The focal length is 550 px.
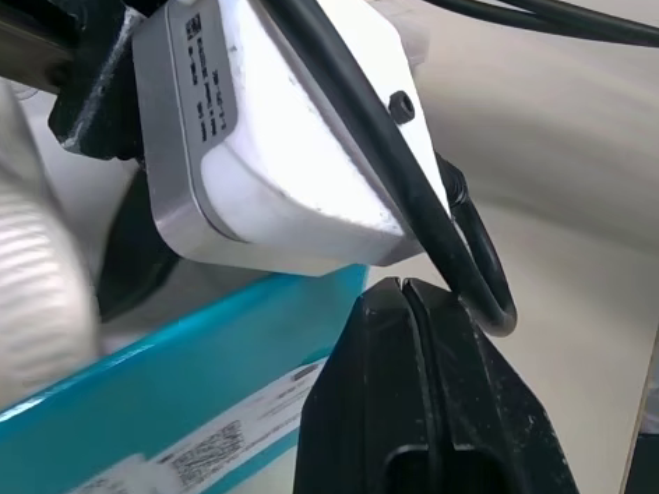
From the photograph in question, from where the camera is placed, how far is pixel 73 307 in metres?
0.123

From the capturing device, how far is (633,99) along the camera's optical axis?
1.174ft

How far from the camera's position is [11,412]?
0.287 feet

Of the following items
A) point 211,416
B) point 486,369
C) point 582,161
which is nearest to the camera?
point 486,369

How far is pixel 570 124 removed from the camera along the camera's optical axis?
0.327 m

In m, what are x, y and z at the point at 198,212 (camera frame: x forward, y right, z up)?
(0.078, -0.018, 0.005)

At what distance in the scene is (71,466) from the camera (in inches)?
4.13

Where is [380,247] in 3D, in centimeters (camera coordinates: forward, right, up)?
(8.5, 0.8, 0.0)

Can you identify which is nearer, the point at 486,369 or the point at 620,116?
the point at 486,369

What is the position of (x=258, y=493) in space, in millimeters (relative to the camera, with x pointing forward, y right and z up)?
(168, -22, -76)

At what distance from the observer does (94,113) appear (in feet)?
0.355

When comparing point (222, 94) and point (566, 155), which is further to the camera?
point (566, 155)

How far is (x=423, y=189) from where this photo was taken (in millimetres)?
72

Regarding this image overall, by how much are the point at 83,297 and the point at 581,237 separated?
222mm

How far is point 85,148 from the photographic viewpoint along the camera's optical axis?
117 mm

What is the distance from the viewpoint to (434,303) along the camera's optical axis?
8.2 cm

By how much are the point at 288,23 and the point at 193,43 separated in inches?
0.69

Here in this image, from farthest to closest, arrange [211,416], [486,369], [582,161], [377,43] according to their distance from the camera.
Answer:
[582,161]
[211,416]
[377,43]
[486,369]

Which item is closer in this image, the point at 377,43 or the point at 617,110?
the point at 377,43

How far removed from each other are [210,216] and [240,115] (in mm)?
15

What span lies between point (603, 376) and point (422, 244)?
168mm

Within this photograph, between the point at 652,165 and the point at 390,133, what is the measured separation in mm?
300
